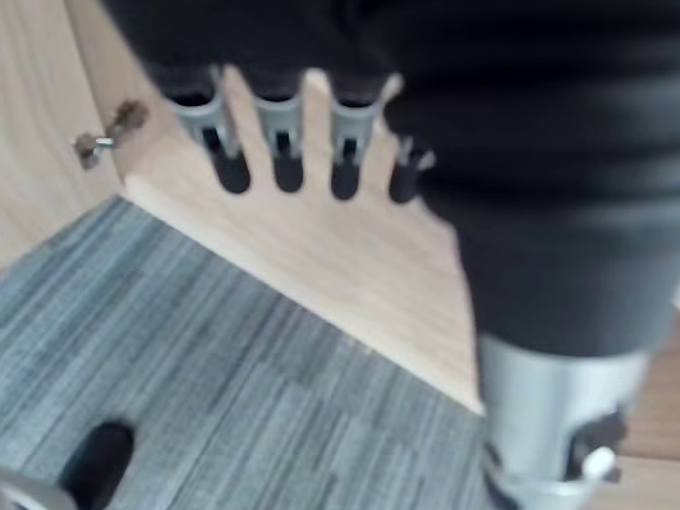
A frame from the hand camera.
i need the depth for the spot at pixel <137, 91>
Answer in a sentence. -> The camera is 44.2 cm from the spot at pixel <137, 91>.
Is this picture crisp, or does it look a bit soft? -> Soft and somewhat blurry
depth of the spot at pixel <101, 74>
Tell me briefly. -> Looks like 38.0 cm.
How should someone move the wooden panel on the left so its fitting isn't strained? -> Swing it slowly, without forcing it
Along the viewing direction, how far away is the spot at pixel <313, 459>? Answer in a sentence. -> I'd estimate 56.3 cm.
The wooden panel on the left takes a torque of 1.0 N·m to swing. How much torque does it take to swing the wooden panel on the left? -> It takes a torque of 1.0 N·m.
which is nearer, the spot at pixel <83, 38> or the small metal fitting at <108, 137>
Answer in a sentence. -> The spot at pixel <83, 38> is nearer the lens.
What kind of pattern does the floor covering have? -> Grey and bluish streaky stripes
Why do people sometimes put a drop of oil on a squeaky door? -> The oil reduces friction in the moving parts, which stops the squeak.
